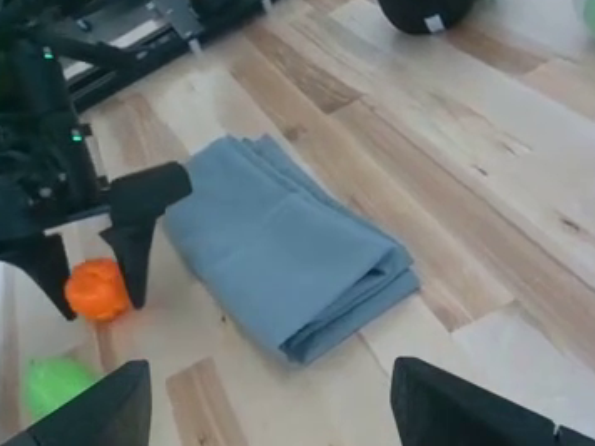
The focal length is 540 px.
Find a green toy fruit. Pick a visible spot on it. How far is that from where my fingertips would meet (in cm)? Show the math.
Where the fingertips would meet: at (273, 377), depth ≈ 10.9 cm
Green toy fruit: at (57, 375), depth ≈ 36.8 cm
Ahead = object depth - fingertip depth = 36.8 - 10.9 = 25.9 cm
Right of the fingertips ≈ -12.1 cm
Down from the fingertips ≈ 4.3 cm
Straight-line distance = sqrt(ahead^2 + right^2 + down^2) = sqrt(25.9^2 + (-12.1)^2 + 4.3^2) = 28.9 cm
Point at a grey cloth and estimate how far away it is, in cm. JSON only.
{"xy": [303, 271], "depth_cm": 36.1}
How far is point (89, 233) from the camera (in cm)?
54.2
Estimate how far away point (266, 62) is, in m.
0.617
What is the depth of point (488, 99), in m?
0.436
